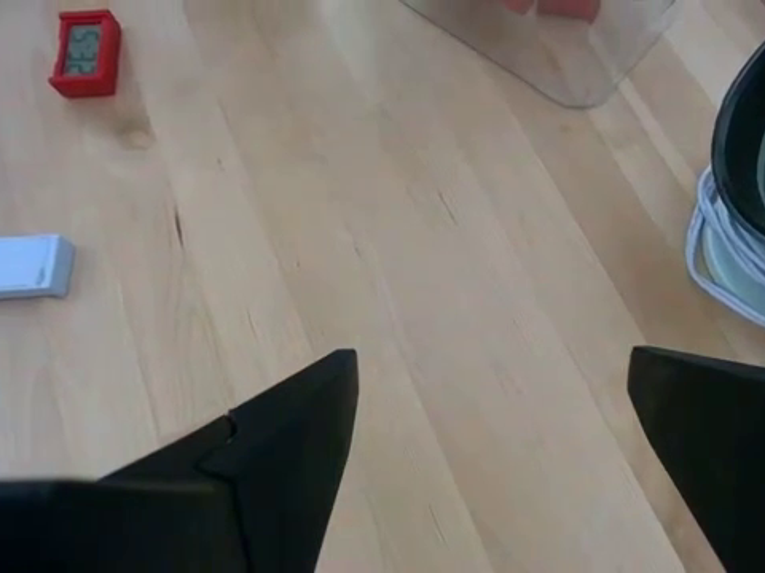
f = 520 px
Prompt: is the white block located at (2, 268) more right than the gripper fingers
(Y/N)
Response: N

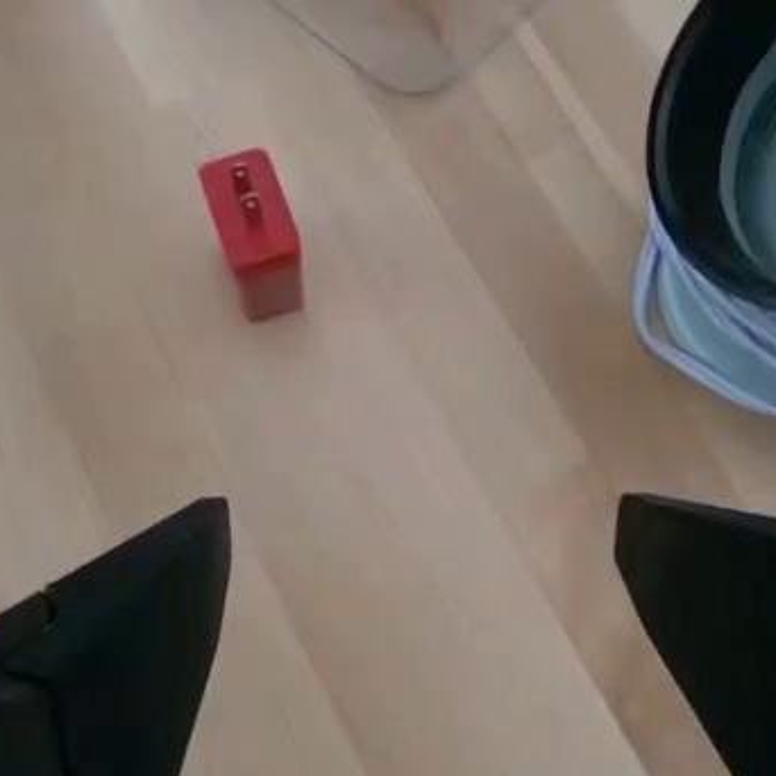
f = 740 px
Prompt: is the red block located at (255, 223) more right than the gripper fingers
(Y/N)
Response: N

